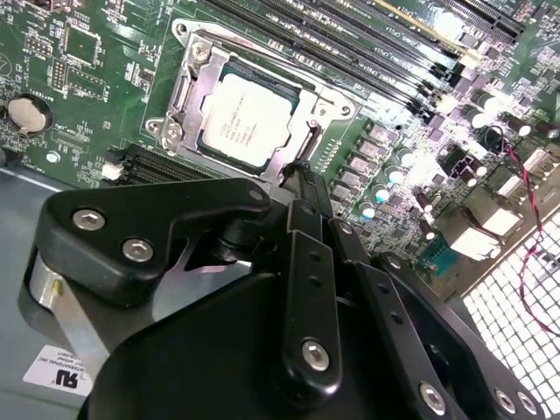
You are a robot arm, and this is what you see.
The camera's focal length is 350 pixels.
1. Which is farther from the spot the photo was taken from, the spot at (102, 244) or the spot at (106, 17)?
the spot at (106, 17)
2. I'd like to know the distance between the spot at (101, 279) and the spot at (106, 17).
around 158 mm
3. Depth reading at the spot at (108, 82)?
around 189 mm
4. Does the spot at (92, 224) fall at a range of less than 100 mm from the camera?
yep
5. Depth check: which is nearer the camera, the spot at (278, 36) or the spot at (385, 294)?
the spot at (385, 294)
6. Estimate how far from the lens the spot at (101, 279) is.
around 69 mm
